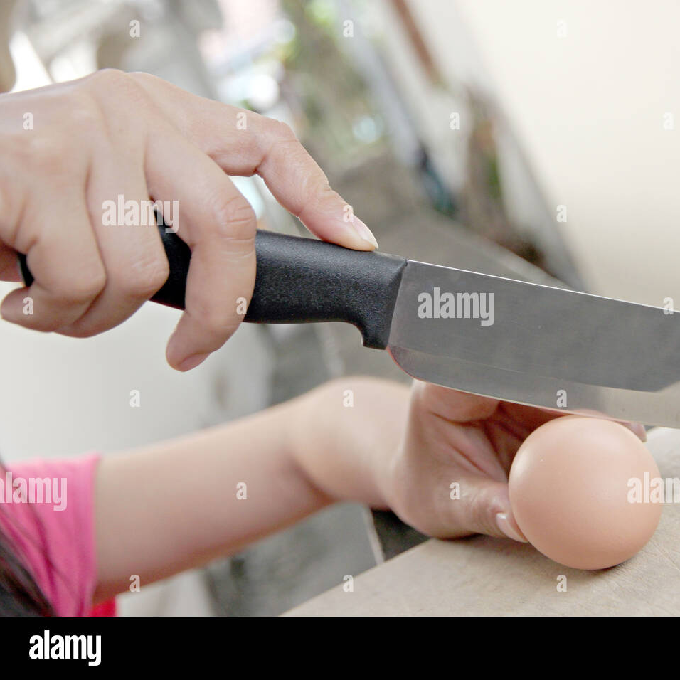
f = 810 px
the brown egg physical width: 2 in.
camera range to the black knife handle seen at [299, 284]: 10 in.
object width the black knife handle seen at [299, 284]: 1 in.
camera range to the brown egg: 9 in.
lens-to-knife distance: 10 in.
